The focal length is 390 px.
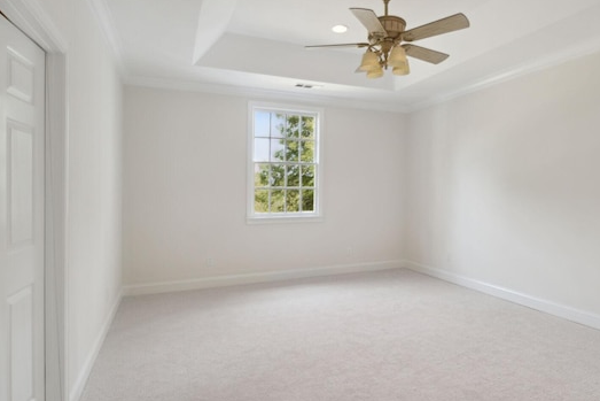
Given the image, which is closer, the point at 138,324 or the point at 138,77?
the point at 138,324

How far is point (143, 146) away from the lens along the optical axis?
468 cm

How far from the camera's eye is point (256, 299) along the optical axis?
4.45 meters

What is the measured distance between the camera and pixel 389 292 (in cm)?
469

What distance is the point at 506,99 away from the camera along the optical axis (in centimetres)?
432

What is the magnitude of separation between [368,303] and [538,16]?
311 centimetres

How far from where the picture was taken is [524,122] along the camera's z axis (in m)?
4.11

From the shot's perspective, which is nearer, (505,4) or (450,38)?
(505,4)

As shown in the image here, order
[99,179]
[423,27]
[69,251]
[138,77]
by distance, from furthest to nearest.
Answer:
[138,77] → [99,179] → [423,27] → [69,251]

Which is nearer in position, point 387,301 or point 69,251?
point 69,251

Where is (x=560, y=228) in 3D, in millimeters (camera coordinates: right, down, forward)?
(2588, 273, 3743)

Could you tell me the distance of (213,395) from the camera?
239 centimetres

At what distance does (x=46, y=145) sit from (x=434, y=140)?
15.5 ft

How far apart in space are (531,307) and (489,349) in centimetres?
141

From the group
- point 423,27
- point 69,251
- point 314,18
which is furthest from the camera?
point 314,18

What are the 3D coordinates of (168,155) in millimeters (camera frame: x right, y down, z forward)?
(-1579, -538, 4768)

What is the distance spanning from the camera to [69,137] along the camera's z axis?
2.21 m

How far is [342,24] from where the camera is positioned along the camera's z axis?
3818 mm

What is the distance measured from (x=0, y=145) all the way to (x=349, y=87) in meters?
3.98

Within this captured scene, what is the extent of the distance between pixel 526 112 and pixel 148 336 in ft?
14.2

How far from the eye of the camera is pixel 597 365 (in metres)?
2.68

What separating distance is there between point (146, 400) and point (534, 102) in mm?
4365

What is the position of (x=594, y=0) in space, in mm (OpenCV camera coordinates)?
(2168, -1467, 2757)
